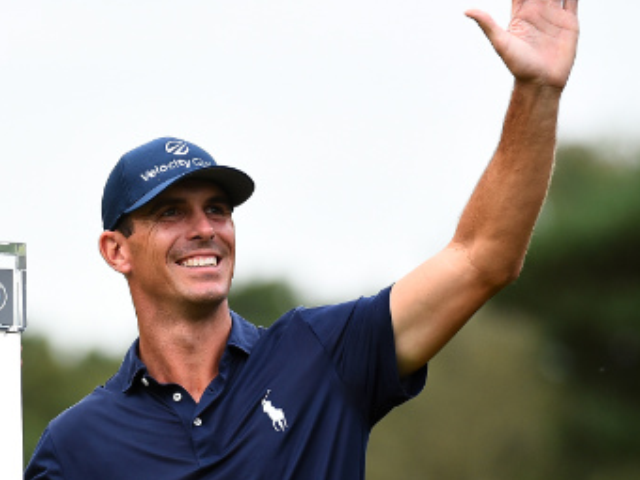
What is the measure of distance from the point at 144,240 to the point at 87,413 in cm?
63

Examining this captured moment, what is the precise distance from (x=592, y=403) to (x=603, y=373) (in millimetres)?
678

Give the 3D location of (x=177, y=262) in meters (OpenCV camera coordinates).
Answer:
(-0.46, 0.07, 11.91)

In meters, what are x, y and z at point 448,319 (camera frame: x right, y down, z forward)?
(0.39, 0.24, 11.09)

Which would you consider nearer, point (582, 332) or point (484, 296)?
point (484, 296)

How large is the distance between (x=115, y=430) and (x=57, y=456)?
8.8 inches

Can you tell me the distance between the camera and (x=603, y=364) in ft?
232

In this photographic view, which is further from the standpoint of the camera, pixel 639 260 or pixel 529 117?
pixel 639 260

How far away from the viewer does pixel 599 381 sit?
7172cm

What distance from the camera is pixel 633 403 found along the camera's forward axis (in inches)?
2721

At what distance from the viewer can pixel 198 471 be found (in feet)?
36.8

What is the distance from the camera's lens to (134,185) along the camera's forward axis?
39.4ft

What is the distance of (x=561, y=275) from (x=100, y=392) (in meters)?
59.4

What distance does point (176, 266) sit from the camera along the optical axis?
467 inches

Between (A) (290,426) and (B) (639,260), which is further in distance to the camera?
(B) (639,260)

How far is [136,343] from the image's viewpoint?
1234cm

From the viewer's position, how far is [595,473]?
74131 millimetres

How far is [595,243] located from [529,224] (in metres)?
57.0

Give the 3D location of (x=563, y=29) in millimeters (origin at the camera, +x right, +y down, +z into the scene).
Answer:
(736, -636, 11054)

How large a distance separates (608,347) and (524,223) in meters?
61.3

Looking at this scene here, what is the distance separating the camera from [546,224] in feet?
232
